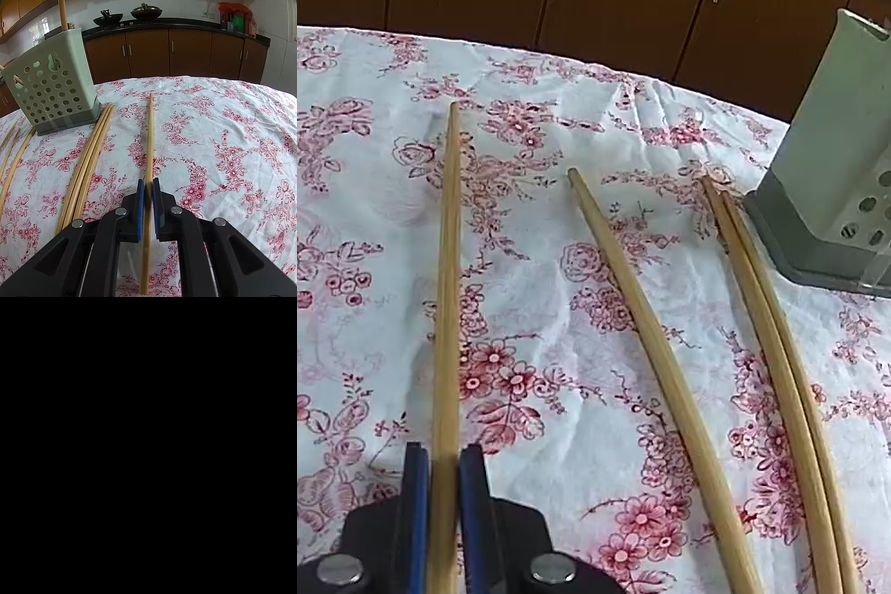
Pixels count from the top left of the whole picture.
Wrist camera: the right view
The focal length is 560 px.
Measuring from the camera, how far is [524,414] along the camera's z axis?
14.6 centimetres

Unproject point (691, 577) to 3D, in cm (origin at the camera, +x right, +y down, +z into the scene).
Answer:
(2.9, 7.1, 13.0)

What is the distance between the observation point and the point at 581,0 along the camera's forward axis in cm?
124.0

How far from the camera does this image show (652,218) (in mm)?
229

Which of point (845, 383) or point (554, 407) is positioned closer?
point (554, 407)

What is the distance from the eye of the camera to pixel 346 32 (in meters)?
0.28

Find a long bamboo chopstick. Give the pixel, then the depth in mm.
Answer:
(447, 300), 159 mm

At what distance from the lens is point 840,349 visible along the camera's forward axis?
0.22m

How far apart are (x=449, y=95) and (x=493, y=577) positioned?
0.753 feet

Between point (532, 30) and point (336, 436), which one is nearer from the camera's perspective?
point (336, 436)

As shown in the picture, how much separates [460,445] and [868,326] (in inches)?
7.62

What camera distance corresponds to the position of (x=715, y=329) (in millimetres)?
195

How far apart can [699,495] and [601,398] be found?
0.131 ft

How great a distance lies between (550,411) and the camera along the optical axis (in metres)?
0.15

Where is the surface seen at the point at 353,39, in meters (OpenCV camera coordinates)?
(-0.128, -0.152, 0.271)

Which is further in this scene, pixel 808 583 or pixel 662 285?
pixel 662 285

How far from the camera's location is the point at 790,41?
4.494ft

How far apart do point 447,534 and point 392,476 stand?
21 millimetres
